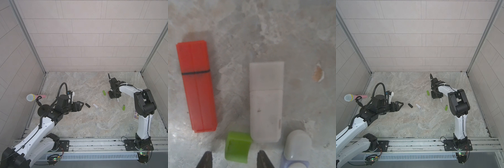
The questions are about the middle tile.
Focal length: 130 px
Input: What would you say the width of the red drive at pixel (196, 86) is?
Output: Around 17 millimeters
Input: Set the gripper width for the green cap at pixel (238, 147): how wide is it?
Output: Around 17 millimeters
Input: Give me the longest visible dimension of the red drive at pixel (196, 86).
Output: Around 55 millimeters
Input: what is distance of the blue-white drive at pixel (296, 160) to the camera
Output: Around 99 millimeters
Input: What's the range from the camera to the broad white drive at pixel (266, 101)?
Output: Around 87 millimeters
